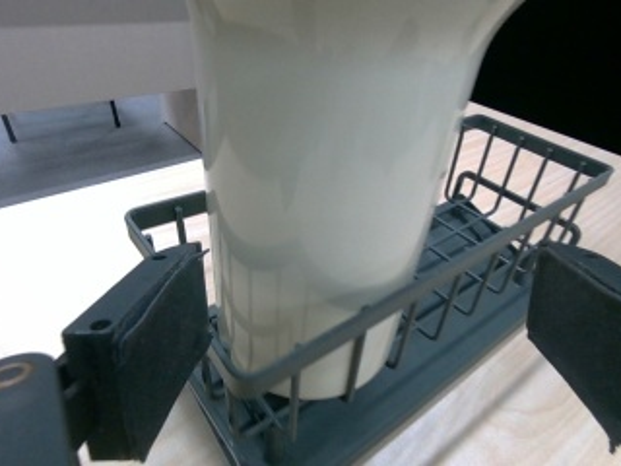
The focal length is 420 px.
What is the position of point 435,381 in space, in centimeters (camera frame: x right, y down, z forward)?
(6.5, 7.7, 21.3)

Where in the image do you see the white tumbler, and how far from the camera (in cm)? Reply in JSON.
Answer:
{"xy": [332, 164], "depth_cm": 10.4}

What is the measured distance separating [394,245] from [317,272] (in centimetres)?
2.5

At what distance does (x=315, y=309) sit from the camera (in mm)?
131

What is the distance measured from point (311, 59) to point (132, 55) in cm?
159.9

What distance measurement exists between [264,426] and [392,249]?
0.08 m

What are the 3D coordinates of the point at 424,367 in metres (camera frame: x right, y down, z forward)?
(0.059, 0.070, 0.216)

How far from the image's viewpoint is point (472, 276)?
261mm

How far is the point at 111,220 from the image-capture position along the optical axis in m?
0.34

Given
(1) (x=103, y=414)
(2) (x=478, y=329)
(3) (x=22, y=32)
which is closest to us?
(1) (x=103, y=414)

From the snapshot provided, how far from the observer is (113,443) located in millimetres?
67

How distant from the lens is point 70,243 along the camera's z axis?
317mm

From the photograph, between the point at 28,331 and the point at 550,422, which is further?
the point at 28,331

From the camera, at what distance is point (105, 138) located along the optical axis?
78.67 inches

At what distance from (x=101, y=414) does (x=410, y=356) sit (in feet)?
0.58

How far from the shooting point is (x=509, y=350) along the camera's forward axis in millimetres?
247

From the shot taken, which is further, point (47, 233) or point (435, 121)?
point (47, 233)

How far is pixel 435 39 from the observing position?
0.296ft
